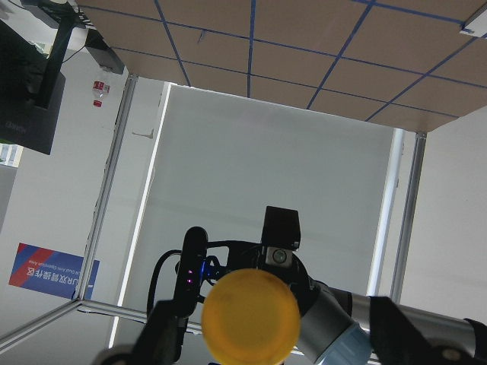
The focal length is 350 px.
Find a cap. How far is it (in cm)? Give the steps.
Location: (251, 318)
Edge pixels: (202, 317), (300, 317)
Span in the image = 300 - 202 = 98 px
Physical span ~ 6.4 cm
Distance from the camera = focal length * physical span / span in the image = 350 * 6.4 / 98 = 22.9 cm
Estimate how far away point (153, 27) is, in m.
0.991
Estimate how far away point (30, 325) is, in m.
1.046
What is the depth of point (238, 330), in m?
0.220
